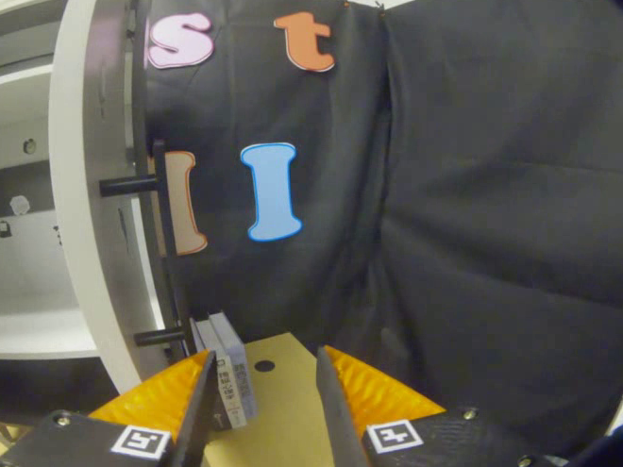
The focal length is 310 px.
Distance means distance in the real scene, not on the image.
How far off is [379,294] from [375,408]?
20.34 inches

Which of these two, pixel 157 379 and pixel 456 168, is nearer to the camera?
pixel 157 379

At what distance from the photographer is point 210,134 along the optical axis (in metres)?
0.407

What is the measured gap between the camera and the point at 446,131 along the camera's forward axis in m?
0.439

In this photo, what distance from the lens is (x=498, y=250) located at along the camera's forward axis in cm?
38.2

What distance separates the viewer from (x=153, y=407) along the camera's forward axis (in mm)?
76

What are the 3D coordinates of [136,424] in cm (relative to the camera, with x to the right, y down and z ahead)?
(-5.1, 7.0, 6.5)

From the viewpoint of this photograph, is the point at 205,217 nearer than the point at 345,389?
No

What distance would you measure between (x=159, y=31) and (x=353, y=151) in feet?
1.333

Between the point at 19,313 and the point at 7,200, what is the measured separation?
0.510 feet

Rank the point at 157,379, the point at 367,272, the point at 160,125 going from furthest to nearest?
the point at 367,272
the point at 160,125
the point at 157,379

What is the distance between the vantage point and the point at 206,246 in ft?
1.404

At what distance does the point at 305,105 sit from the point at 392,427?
0.498m

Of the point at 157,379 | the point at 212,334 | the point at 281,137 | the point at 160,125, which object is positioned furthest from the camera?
the point at 281,137

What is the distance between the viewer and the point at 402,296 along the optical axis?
54.5cm

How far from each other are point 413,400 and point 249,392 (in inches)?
10.38

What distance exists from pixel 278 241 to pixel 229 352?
0.241 meters

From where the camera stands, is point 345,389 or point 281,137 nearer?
point 345,389

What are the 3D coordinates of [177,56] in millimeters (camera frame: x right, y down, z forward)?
(-195, -318, 362)

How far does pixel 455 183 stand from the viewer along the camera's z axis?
43.6 centimetres

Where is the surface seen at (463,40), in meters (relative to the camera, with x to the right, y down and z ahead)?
(0.285, -0.368, 0.372)

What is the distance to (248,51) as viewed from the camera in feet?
1.352

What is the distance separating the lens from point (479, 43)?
0.351 m
